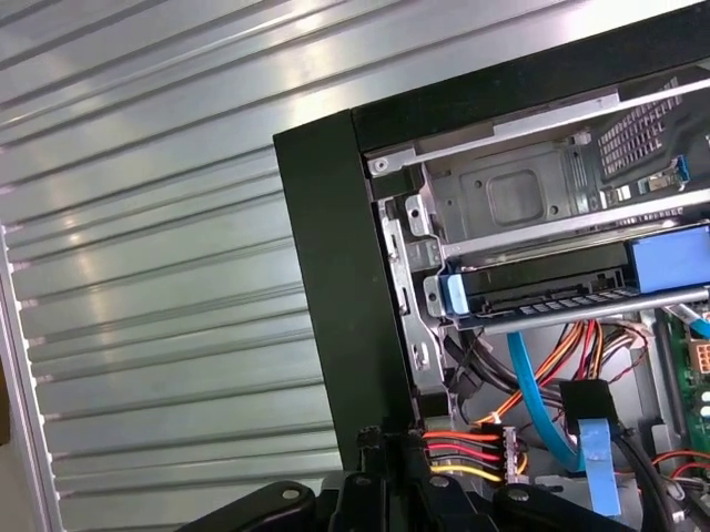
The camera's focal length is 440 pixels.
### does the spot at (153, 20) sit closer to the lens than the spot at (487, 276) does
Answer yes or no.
no

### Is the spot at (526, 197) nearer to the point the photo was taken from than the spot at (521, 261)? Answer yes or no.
no

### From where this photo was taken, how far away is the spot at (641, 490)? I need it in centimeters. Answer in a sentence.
The spot at (641, 490) has a depth from the camera of 25.0 centimetres.

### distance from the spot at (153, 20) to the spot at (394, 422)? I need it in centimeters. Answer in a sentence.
The spot at (153, 20) and the spot at (394, 422) sit about 41.1 centimetres from each other.

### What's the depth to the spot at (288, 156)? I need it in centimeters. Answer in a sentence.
In this image, the depth of the spot at (288, 156) is roughly 18.4 centimetres.

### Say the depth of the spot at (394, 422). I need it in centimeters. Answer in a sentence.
Judging by eye, the spot at (394, 422) is 17.9 centimetres from the camera.

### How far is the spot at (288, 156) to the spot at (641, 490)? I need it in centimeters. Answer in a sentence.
Between the spot at (288, 156) and the spot at (641, 490), the distance is 26.8 centimetres.

